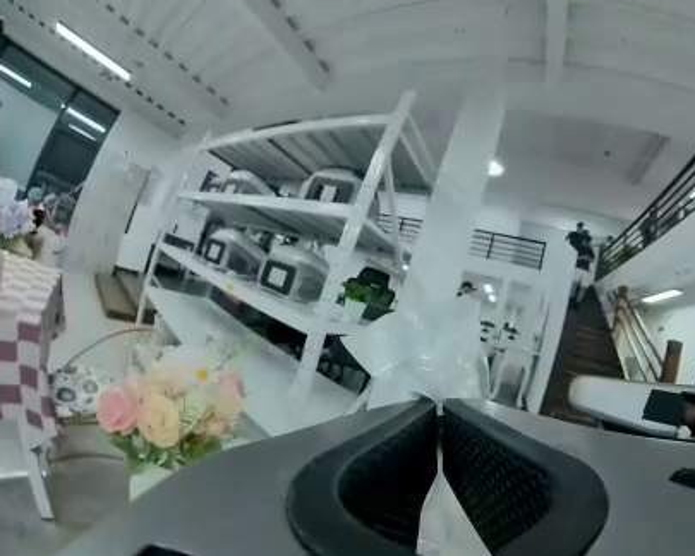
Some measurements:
Input: Let me know the depth of point (282, 67). Measure in m. Tell me briefly.
Output: In camera coordinates, point (282, 67) has a depth of 2.18 m.
Input: How far do you reckon point (575, 100) is from point (282, 67) (m)? Tell me briefly.
Output: The distance from point (575, 100) to point (282, 67) is 2.51 m.
Input: From point (495, 261), how far is point (484, 40) (m)? Use a full sentence.
Output: A straight line from point (495, 261) to point (484, 40) would be 5.61 m long.
Input: So how far away from us is point (326, 103) in this picture (m)? Tell me briefly.
Output: The scene depth at point (326, 103) is 2.40 m.
Input: How far away from the viewer does point (484, 40) sit (m)? Use a full sentence.
Output: The distance between the camera and point (484, 40) comes out to 1.13 m.
Input: Camera-to-point (282, 76) range (m)? Tell me briefly.
Output: The camera is separated from point (282, 76) by 2.31 m.
Input: How long would a straight line from point (282, 76) to point (479, 50) be (m)? Tell me briefly.
Output: The Euclidean distance from point (282, 76) to point (479, 50) measures 1.92 m.
Input: How much distance separates the camera from point (575, 100) (m)? Tell me briefly.
Output: From the lens, point (575, 100) is about 0.95 m away.
